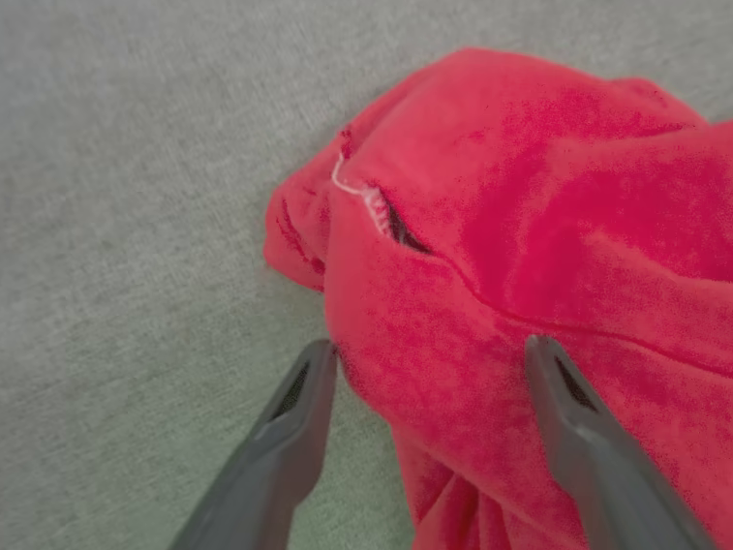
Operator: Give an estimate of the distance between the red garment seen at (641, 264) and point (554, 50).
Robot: about 4.3in
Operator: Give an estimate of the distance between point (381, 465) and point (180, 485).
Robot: about 2.2in
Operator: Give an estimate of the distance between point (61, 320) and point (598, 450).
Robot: about 6.0in
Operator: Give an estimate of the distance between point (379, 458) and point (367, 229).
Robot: about 2.9in
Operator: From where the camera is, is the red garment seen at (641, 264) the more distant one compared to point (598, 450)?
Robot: yes
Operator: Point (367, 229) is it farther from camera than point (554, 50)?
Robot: no
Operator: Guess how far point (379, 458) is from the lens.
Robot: about 5.6in
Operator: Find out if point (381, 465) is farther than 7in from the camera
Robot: no
